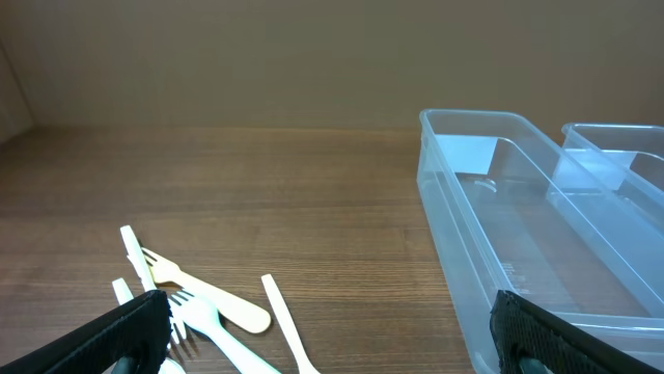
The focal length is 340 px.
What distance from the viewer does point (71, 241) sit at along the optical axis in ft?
1.170

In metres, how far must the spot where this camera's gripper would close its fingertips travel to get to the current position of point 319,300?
0.215

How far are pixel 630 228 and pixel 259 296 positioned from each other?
32.5 centimetres

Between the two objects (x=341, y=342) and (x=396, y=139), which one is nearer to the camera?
(x=341, y=342)

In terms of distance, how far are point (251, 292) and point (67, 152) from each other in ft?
1.433

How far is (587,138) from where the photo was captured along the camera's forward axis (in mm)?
404

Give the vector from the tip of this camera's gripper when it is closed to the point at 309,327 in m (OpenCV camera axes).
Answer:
(-0.018, 0.081, 0.181)

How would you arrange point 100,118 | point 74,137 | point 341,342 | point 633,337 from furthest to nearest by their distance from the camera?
point 100,118
point 74,137
point 341,342
point 633,337

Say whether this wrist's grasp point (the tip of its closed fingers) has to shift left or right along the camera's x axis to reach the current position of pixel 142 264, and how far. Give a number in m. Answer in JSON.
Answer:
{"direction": "left", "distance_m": 0.185}

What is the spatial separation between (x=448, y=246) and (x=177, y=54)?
513 mm

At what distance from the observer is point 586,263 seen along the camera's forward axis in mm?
344

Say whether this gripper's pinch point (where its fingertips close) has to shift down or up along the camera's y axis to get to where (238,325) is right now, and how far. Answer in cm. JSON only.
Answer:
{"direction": "down", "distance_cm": 7.9}

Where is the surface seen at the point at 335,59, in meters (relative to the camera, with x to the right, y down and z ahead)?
(0.005, -0.212, 0.556)

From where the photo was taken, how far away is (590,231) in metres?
0.333

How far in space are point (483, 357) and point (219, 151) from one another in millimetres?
452

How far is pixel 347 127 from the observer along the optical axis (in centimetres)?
61.9

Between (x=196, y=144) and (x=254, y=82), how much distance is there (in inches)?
5.66

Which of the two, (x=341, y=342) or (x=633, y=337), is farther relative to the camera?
(x=341, y=342)

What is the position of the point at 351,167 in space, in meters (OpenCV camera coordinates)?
(0.027, -0.030, 0.499)

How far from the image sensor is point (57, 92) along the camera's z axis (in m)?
0.584

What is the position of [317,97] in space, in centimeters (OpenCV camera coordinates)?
(-2.6, -15.9, 58.9)

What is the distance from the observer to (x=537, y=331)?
74 mm

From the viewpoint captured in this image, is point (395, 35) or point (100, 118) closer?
point (395, 35)

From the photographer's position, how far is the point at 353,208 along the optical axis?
41.7cm

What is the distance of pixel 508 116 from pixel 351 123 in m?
0.272

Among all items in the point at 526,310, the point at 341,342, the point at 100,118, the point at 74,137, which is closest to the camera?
the point at 526,310

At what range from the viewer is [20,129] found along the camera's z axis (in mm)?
579
